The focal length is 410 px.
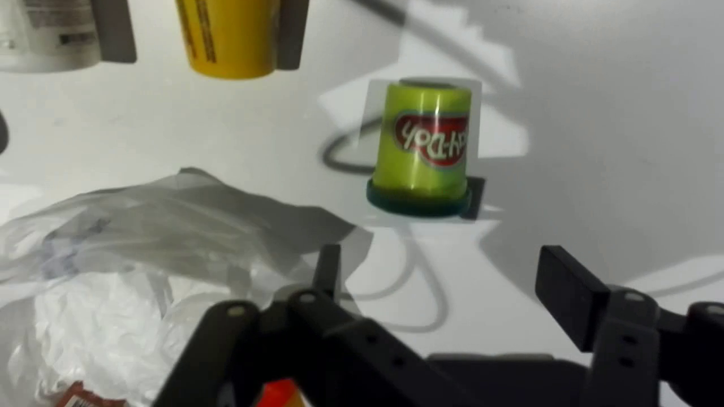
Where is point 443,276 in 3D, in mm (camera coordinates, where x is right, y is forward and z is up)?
(49, 259, -44)

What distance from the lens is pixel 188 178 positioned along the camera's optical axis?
0.234m

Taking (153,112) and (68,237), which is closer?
(68,237)

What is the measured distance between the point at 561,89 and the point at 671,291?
152 mm

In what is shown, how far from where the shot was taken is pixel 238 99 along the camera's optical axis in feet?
0.698

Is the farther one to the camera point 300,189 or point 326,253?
point 300,189

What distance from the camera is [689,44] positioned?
186mm

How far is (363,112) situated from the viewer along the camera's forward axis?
212mm

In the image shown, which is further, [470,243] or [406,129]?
[470,243]

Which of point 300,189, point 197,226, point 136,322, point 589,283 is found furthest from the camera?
point 136,322

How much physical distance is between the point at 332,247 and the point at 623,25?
0.161 m

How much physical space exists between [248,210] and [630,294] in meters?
0.192

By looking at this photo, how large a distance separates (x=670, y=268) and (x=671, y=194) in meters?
0.052

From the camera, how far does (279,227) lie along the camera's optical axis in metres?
0.250

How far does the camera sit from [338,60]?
200mm

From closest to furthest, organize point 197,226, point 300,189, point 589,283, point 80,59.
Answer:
point 589,283 → point 80,59 → point 197,226 → point 300,189

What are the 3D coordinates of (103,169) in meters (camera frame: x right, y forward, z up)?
(-0.150, 0.239, 0.021)

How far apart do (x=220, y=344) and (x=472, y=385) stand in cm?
5.7

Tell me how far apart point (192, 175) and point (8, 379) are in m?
0.225

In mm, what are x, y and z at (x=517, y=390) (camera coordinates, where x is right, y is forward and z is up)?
(32, 86, -38)

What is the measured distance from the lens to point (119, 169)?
23.8 centimetres

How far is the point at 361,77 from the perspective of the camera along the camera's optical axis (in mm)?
203

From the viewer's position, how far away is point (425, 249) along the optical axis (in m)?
0.250
